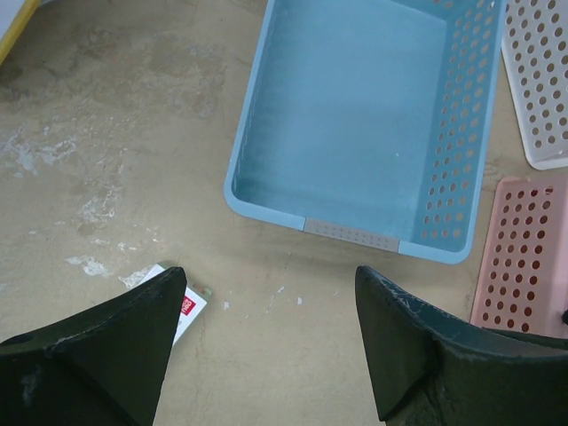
Estimate the true distance between the spot at (13, 96) and the spot at (64, 286). Answer in mm. Answer: 178
distance from the spot at (119, 74) to the spot at (519, 264), in mm? Answer: 434
How far does the camera sit from the spot at (271, 90), in mm? Answer: 353
Give me the depth of the spot at (519, 264). Answer in mm. Answer: 341
200 millimetres: is the spot at (64, 286) farther than that from the camera? Answer: Yes
From this vantage point, how far off is the spot at (119, 74), in mm? Answer: 328
